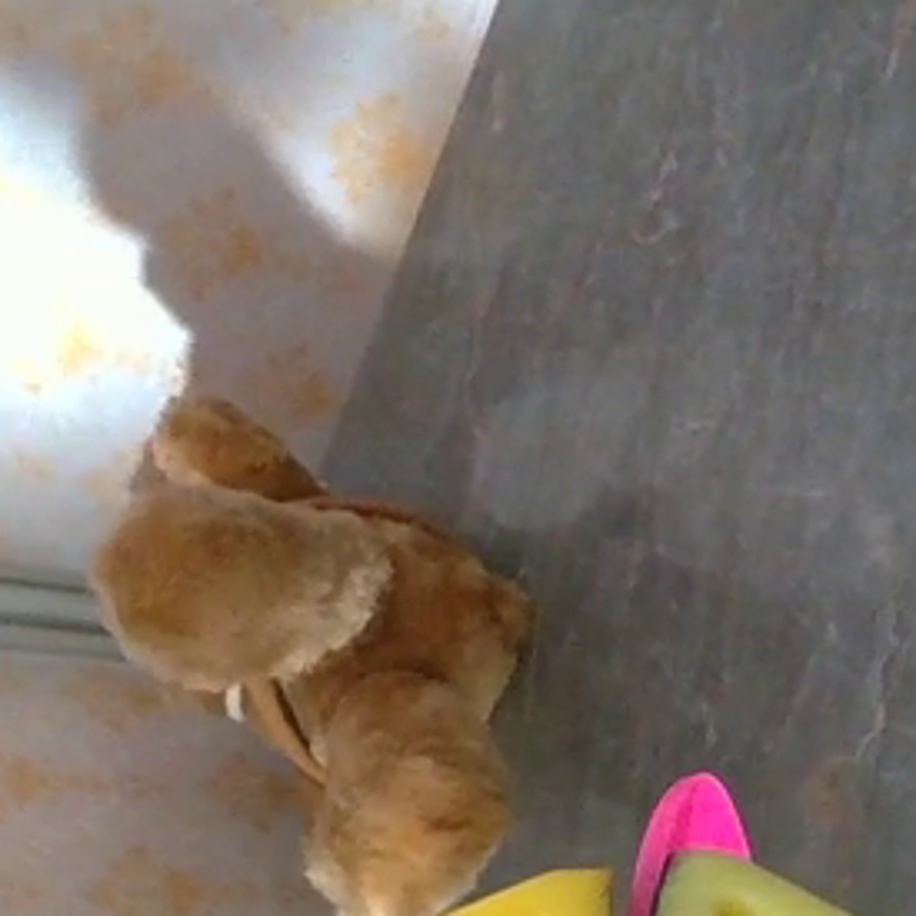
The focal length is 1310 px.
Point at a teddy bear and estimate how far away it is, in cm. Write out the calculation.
Pixel: (321, 617)
Endpoints: (99, 551), (504, 795)
Span in pixels = √((504 − 99)² + (795 − 551)²) = 473 px
Real span ≈ 14.8 cm
Depth = focal length × real span / span in pixels = 1310 × 14.8 / 473 = 41.0 cm
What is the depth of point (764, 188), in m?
0.452
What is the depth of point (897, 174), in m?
0.398
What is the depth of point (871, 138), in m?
0.411
